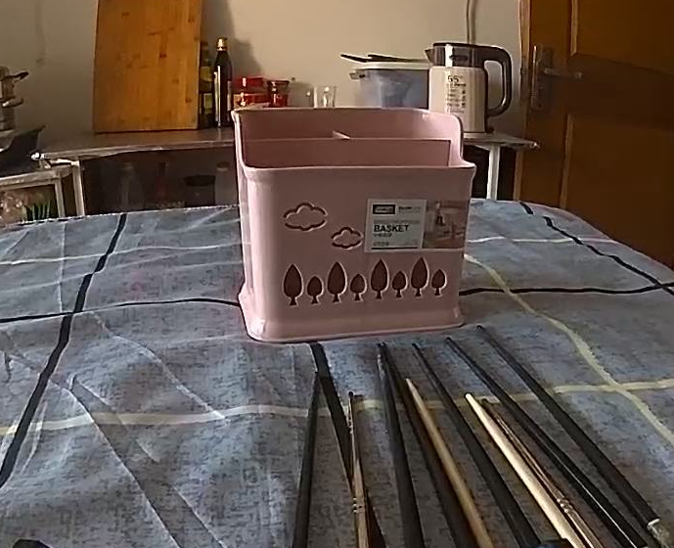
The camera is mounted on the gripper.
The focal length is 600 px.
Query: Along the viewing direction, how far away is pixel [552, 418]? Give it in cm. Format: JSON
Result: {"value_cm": 29.5}
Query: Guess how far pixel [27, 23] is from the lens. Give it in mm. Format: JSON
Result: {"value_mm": 1534}
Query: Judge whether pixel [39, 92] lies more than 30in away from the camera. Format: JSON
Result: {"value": true}
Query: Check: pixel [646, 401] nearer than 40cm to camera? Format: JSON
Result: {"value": true}
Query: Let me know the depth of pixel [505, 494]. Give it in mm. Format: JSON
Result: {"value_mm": 235}
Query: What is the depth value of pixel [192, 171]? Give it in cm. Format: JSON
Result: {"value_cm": 165.9}
